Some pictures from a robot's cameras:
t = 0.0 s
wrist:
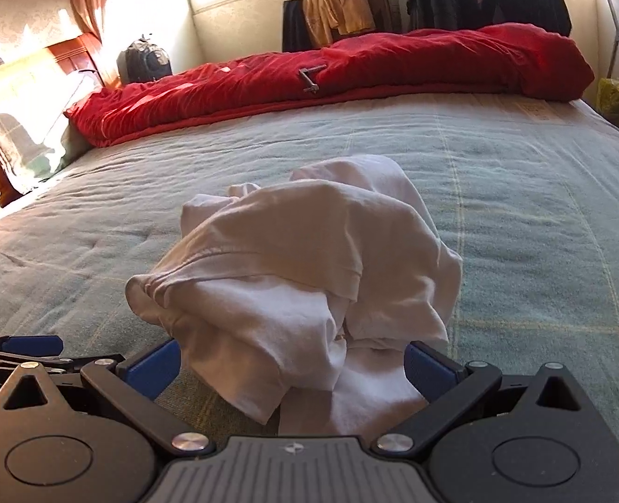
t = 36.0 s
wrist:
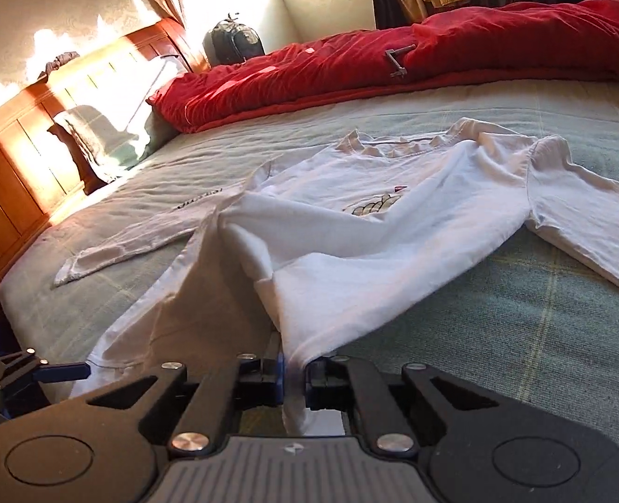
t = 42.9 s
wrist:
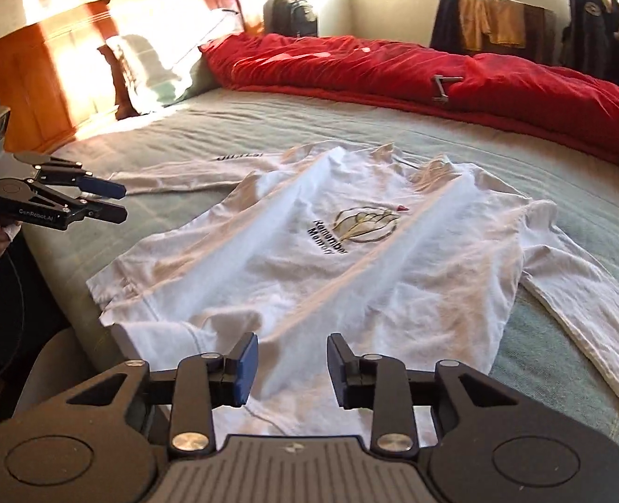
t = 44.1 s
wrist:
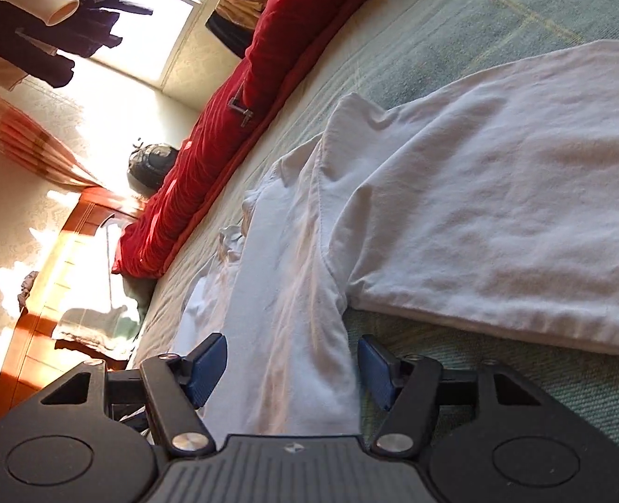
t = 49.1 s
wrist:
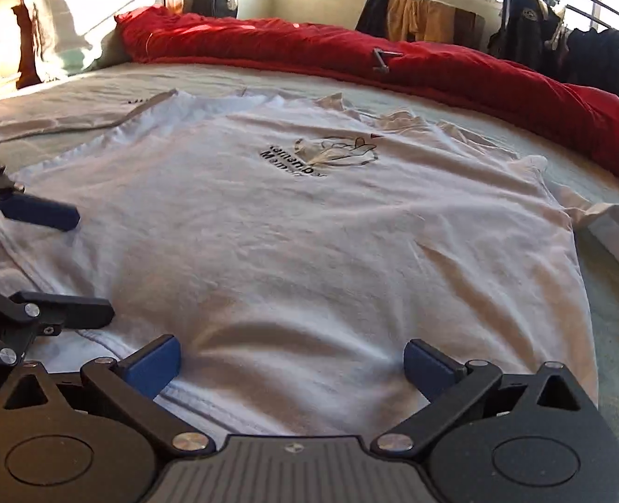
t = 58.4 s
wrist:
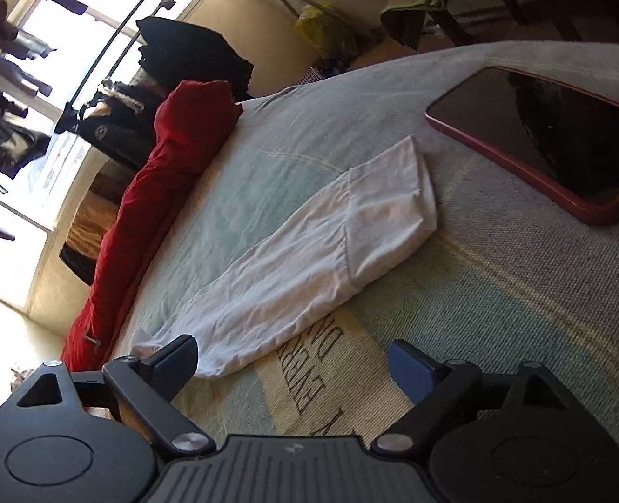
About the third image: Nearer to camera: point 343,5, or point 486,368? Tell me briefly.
It looks like point 486,368 is nearer.
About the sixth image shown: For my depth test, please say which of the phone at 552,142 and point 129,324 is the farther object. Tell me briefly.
Point 129,324, it's more distant.
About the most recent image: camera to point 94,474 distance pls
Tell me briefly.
It's about 0.041 m away.
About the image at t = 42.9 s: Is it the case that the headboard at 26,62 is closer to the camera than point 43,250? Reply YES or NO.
NO
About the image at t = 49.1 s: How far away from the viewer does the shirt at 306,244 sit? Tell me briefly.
Roughly 0.205 m.
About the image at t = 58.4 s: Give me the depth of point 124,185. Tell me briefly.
Roughly 1.741 m.
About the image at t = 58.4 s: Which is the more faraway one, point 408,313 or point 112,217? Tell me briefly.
It's point 112,217.
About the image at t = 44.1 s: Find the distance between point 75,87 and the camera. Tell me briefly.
Approximately 1.913 m.
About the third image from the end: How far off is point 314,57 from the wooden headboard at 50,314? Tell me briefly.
Just about 1.478 m.
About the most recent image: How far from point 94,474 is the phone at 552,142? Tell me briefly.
My estimate is 0.195 m.
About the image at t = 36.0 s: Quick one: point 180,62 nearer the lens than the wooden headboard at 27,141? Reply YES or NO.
NO
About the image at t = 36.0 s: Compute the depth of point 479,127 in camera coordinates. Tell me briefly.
It's roughly 0.411 m from the lens.
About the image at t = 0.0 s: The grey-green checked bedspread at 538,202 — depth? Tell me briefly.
It's about 0.339 m away.
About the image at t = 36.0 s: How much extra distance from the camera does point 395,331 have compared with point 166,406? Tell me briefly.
by 0.169 m
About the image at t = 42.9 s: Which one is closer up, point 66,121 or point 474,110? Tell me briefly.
point 474,110
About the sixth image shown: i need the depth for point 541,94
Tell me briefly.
0.148 m from the camera.
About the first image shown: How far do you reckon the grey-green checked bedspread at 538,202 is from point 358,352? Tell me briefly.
Around 0.296 m.
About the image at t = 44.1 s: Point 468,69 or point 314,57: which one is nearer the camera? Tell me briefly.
Point 468,69 sits closer.
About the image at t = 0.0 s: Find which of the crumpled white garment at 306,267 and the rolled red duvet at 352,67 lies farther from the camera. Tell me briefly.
Farther: the rolled red duvet
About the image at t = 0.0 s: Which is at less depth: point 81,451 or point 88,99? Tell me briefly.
Pretty sure it's point 81,451.
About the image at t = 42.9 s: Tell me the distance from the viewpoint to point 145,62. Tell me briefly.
1.105 m, roughly.
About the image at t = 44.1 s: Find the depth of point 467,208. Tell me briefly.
It's about 0.138 m away.
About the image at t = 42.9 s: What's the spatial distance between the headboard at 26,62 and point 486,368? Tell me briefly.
About 1.563 m, straight-line.
